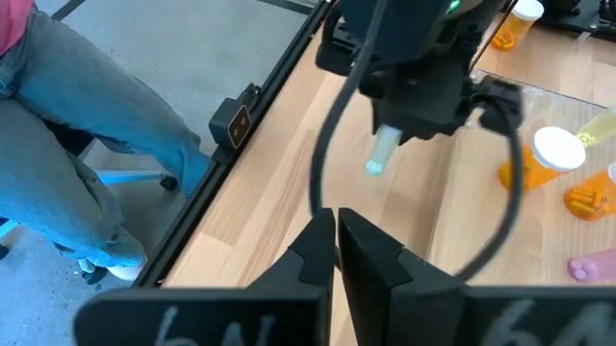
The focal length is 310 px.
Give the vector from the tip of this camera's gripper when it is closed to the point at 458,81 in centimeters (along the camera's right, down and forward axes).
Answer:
(9.4, -8.1, 10.4)

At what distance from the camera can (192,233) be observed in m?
0.360

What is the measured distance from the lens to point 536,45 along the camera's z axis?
1.666ft

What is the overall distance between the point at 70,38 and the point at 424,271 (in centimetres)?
87.1

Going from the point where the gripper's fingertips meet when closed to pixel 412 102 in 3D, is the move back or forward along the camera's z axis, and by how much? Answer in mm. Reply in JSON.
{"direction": "forward", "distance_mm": 102}

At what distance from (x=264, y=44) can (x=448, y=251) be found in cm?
157.8

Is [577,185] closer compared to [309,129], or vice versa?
[577,185]

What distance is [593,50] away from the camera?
50.3 cm

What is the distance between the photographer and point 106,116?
2.493ft

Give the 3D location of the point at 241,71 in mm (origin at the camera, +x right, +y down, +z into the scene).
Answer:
(-327, -500, 1549)

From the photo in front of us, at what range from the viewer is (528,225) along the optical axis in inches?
12.50

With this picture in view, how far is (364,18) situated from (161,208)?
122.7cm

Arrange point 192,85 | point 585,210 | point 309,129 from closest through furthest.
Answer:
point 585,210, point 309,129, point 192,85

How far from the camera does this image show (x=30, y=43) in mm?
596

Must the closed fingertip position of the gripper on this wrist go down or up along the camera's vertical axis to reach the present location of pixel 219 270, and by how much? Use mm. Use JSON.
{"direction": "down", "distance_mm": 88}

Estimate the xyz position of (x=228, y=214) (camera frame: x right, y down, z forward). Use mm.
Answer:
(-92, 50, 366)

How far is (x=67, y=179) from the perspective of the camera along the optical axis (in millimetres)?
746

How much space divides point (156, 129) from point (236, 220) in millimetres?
640

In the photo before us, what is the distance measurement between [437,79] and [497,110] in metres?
0.071

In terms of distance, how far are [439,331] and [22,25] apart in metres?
0.812

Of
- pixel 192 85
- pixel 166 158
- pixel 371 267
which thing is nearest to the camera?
pixel 371 267

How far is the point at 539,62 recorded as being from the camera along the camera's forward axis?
489mm

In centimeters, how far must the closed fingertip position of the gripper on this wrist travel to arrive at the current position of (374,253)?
3.7

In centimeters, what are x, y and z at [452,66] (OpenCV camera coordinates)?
(10.2, -7.3, 21.6)

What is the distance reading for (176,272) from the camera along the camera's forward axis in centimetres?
33.5

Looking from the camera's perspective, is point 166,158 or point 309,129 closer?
point 309,129

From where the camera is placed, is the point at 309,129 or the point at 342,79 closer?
the point at 309,129
